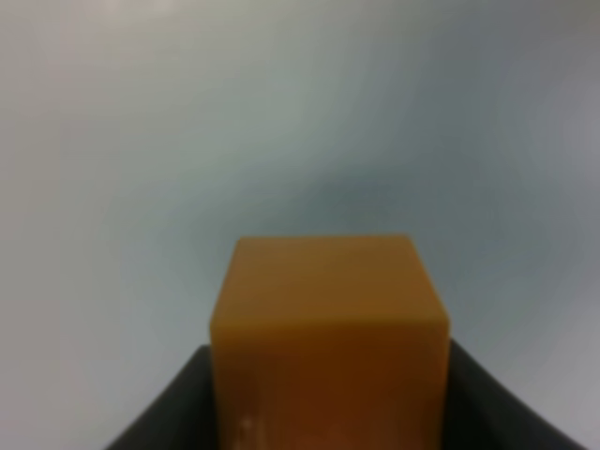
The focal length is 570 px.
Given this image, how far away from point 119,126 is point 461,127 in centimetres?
11.0

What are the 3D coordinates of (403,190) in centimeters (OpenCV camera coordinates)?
(3.5, -1.2, 19.6)

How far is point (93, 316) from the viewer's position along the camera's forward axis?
203 mm

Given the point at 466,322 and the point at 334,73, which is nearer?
the point at 334,73

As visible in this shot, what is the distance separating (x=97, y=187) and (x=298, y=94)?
0.071 metres

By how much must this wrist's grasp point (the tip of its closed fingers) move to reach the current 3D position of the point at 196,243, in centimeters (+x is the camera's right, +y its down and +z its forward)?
(-3.9, -2.4, 7.6)

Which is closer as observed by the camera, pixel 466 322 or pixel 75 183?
pixel 75 183

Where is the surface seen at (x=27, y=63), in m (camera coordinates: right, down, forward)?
(-0.081, -0.048, 0.169)

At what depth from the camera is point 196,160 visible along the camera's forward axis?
0.185m

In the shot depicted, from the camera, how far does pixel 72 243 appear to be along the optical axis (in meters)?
0.191

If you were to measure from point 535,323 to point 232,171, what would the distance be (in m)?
0.131

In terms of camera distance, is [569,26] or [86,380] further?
[86,380]

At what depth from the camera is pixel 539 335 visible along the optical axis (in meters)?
0.225

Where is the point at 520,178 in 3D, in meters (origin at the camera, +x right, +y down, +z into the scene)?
(0.075, -0.016, 0.198)

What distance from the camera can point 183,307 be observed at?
20.4 centimetres

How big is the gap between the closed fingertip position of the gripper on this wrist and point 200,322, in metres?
0.100

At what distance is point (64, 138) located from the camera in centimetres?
17.7

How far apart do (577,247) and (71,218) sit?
0.177 m

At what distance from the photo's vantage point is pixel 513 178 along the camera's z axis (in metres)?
0.197

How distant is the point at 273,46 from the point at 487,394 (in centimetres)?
11.6

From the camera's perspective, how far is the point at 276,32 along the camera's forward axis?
17.3 cm

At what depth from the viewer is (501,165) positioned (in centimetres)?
19.5

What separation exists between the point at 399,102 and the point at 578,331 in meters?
0.118

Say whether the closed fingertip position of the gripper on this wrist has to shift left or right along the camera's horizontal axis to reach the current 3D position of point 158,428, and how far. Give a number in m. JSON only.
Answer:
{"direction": "left", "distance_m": 0.027}

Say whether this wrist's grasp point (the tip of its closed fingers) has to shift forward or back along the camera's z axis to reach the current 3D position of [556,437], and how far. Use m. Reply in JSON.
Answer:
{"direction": "back", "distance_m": 0.024}
